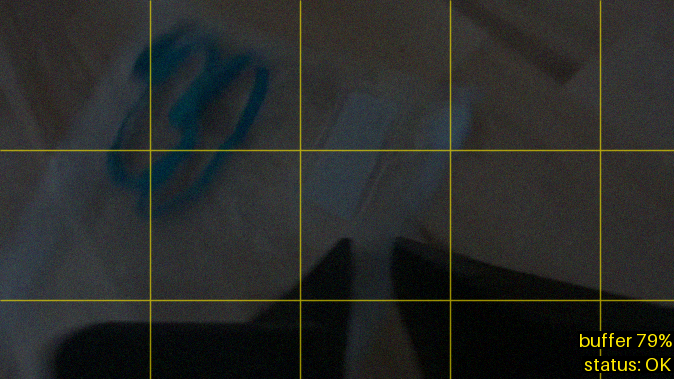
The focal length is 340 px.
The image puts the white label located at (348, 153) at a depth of 0.13 meters.
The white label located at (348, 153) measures 0.02 meters across.
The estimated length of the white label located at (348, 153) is 0.05 meters.
